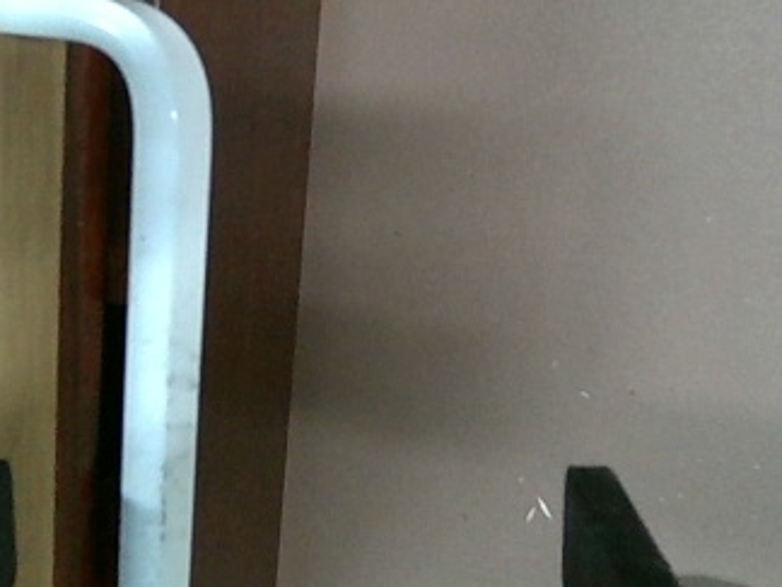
The tool-frame vertical offset from the gripper line to the rigid white U-shaped handle at (129, 30) comes out to 8.3cm up.
The lateral shift required before the jaws line up with the rigid white U-shaped handle at (129, 30) is 2.1cm left.
From where the picture was taken, the rigid white U-shaped handle at (129, 30) is about 13.4cm away.
